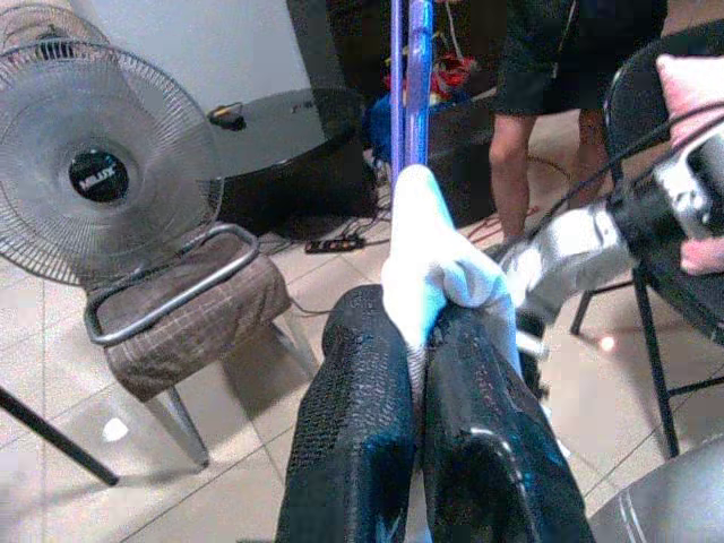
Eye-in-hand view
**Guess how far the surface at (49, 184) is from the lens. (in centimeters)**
Approx. 84.0 centimeters.

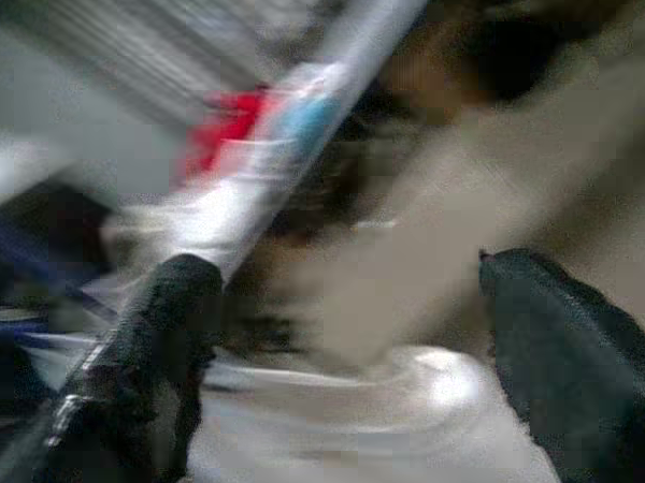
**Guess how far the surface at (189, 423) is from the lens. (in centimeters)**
Approx. 7.5 centimeters.

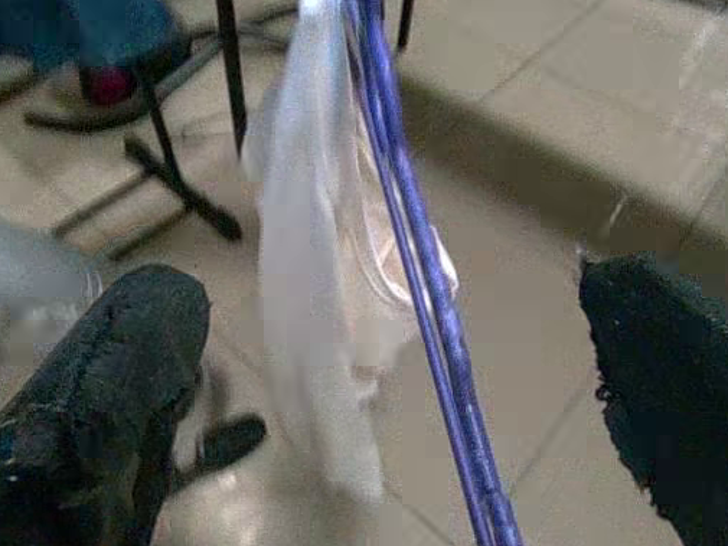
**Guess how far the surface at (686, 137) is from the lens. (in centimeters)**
Approx. 134.0 centimeters.

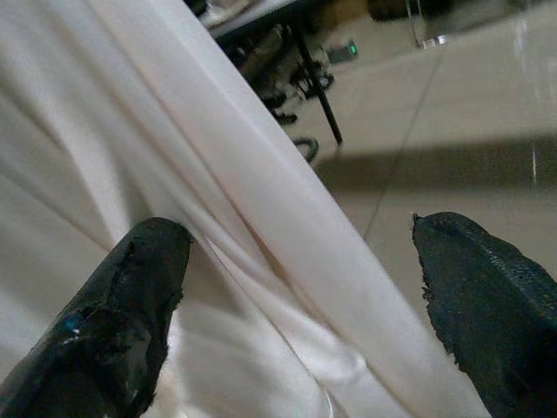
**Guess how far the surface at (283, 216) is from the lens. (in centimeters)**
Approx. 10.0 centimeters.

